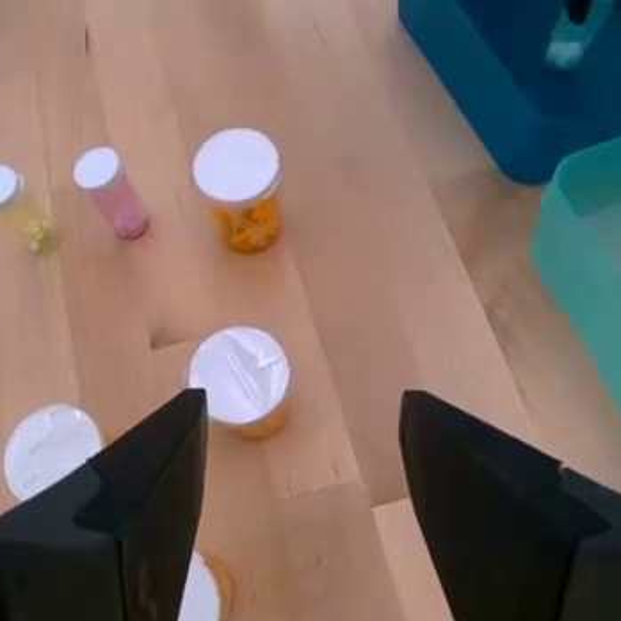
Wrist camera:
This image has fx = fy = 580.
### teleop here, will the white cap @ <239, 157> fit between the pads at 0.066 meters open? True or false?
true

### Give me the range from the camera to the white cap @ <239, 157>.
About 0.302 meters from the camera.

